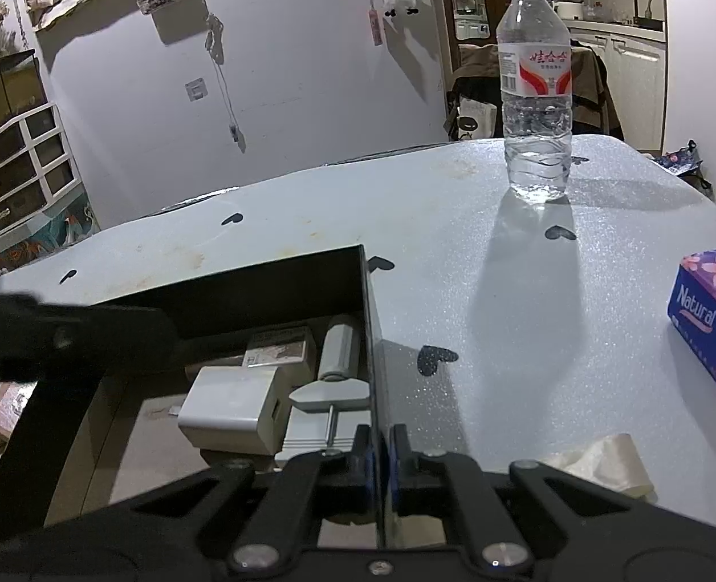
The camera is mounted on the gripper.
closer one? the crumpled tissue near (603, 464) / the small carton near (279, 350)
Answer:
the crumpled tissue
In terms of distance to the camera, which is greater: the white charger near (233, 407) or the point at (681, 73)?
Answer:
the point at (681, 73)
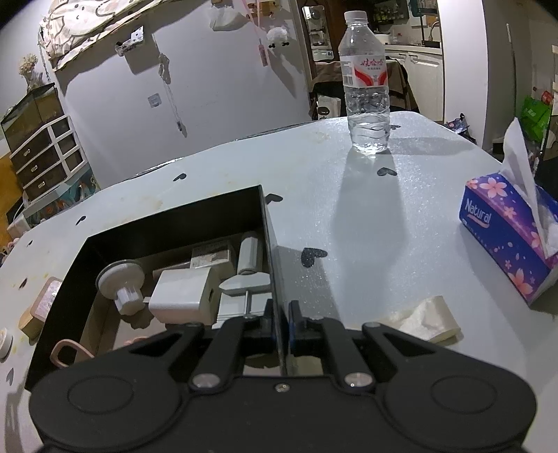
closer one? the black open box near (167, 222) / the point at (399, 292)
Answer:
the point at (399, 292)
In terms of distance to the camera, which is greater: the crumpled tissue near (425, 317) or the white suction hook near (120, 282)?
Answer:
the white suction hook
